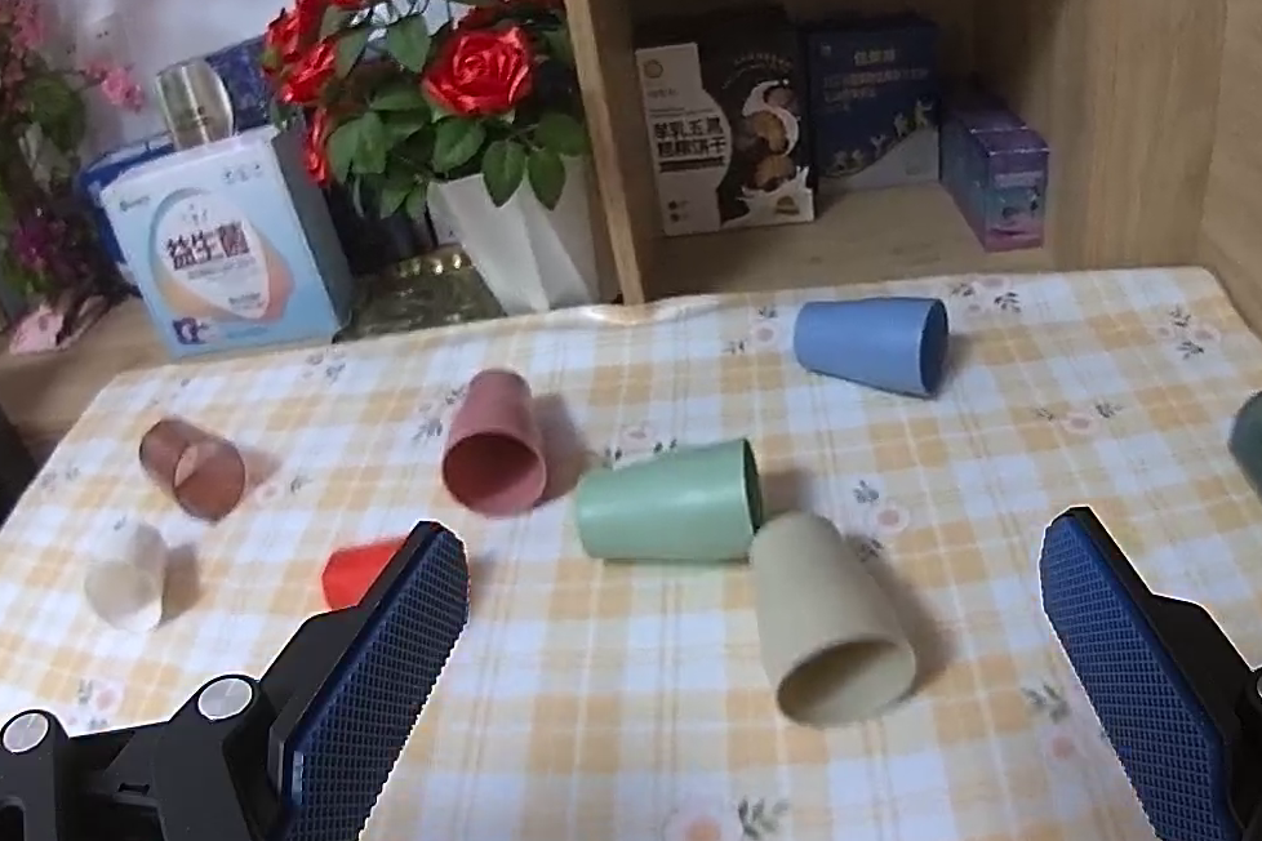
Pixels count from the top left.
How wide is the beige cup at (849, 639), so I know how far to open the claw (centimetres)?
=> About 6.5 centimetres.
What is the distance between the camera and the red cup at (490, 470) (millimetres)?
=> About 541 millimetres.
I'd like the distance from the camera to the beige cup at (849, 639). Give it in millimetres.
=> About 336 millimetres.
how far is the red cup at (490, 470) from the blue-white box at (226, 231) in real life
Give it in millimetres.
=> About 477 millimetres.
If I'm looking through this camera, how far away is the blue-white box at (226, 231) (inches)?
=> About 28.9 inches.
